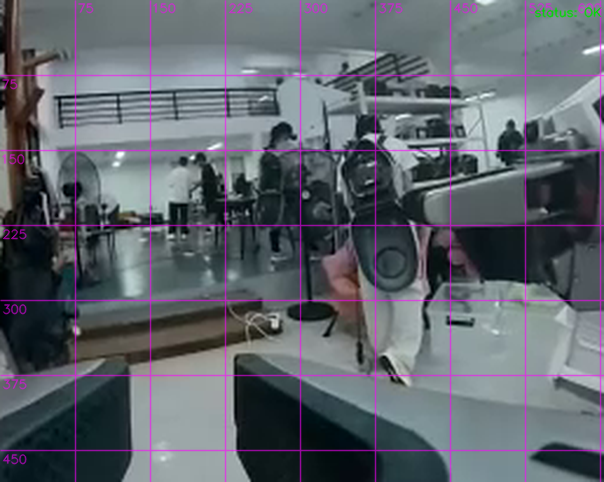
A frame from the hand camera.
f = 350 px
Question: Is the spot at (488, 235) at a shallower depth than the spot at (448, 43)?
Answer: Yes.

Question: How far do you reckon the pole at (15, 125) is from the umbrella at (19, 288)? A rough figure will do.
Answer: 0.3 m.

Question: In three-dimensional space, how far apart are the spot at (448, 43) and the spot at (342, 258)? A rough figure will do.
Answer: 3.7 m.

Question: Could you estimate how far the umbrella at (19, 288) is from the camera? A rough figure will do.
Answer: 0.4 m.

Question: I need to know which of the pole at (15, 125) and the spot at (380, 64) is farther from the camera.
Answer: The spot at (380, 64).

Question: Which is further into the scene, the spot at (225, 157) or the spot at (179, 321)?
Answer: The spot at (225, 157).

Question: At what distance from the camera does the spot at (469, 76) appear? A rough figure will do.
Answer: 4.5 m.

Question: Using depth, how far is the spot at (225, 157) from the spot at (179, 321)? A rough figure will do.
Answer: 2.7 m.

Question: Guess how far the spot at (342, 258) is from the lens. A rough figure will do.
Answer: 2.6 m.

